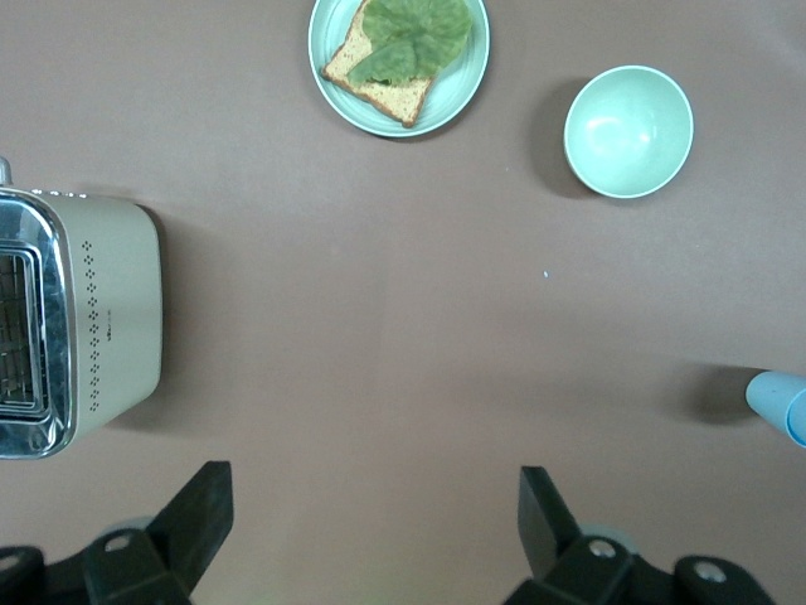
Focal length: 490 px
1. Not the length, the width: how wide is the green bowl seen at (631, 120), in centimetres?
About 13.2 centimetres
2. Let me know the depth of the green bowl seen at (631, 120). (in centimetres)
About 54.4 centimetres
